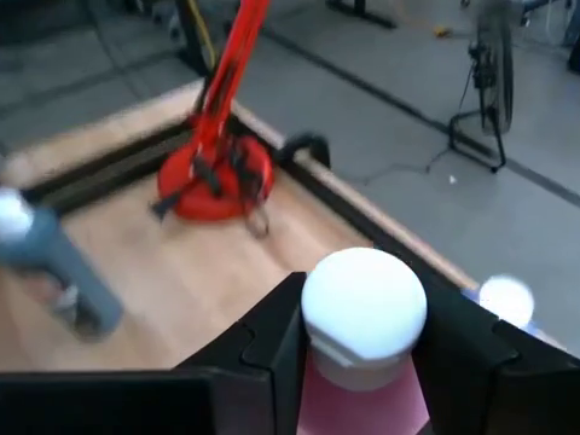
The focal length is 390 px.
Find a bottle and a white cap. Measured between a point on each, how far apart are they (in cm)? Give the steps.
Bottle: at (27, 243), depth ≈ 28.8 cm
White cap: at (3, 209), depth ≈ 27.5 cm
Gap in the image plane ≈ 2.6 cm
Depth gap = 28.8 − 27.5 = 1.3 cm
Total distance = √(gap in the image plane² + depth gap²) = √(2.6² + 1.3²) = 2.9 cm
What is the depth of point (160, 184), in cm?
49.1
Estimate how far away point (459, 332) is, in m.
0.069
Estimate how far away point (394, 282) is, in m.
0.087
